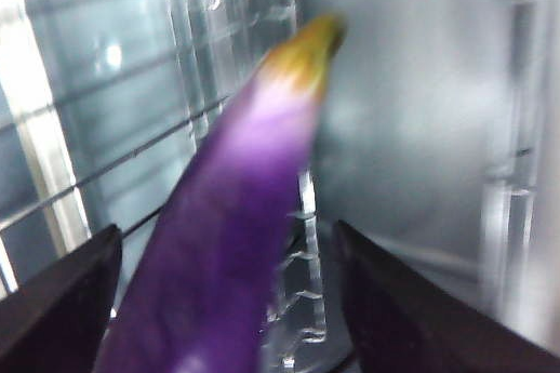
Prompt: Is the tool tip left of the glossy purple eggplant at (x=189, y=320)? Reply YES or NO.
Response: NO

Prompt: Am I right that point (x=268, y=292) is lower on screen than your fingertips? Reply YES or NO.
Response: YES

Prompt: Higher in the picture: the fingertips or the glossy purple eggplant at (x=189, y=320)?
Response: the fingertips

